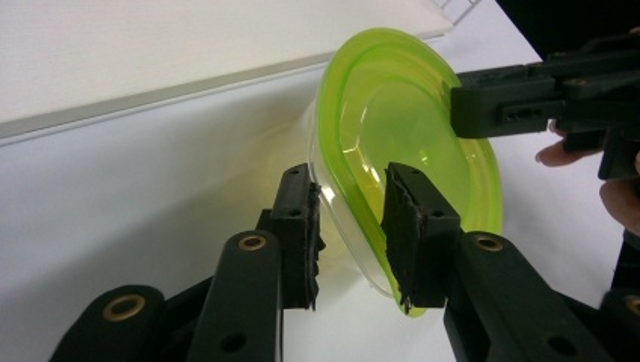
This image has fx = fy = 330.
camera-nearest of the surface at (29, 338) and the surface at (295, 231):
The surface at (295, 231)
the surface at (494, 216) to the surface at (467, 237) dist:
7.3cm
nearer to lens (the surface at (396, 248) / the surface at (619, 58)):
The surface at (396, 248)
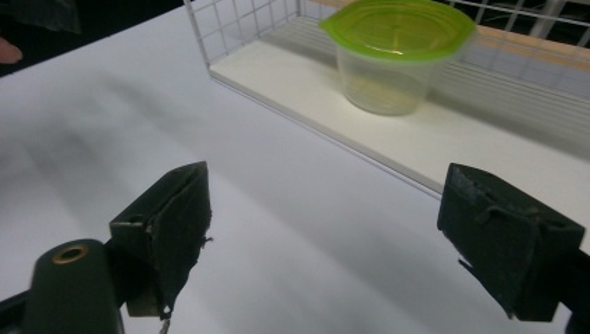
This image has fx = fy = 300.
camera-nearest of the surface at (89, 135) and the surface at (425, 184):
The surface at (425, 184)
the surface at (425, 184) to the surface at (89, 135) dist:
30.2cm
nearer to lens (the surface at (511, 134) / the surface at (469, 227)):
The surface at (469, 227)
